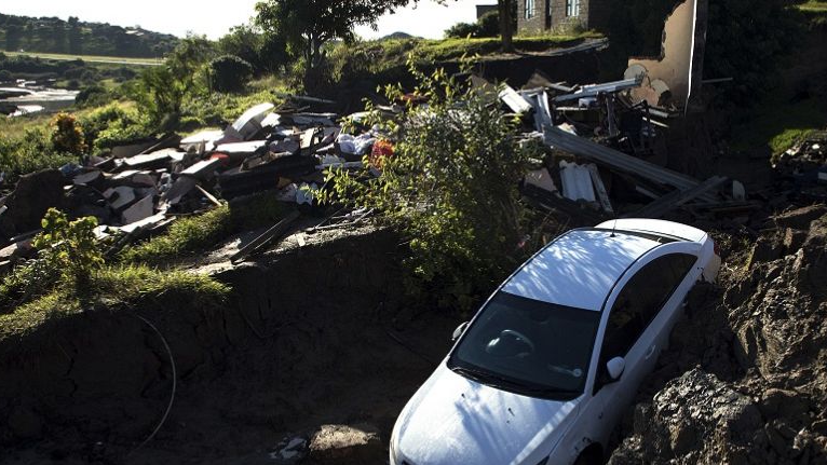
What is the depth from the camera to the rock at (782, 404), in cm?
555.9
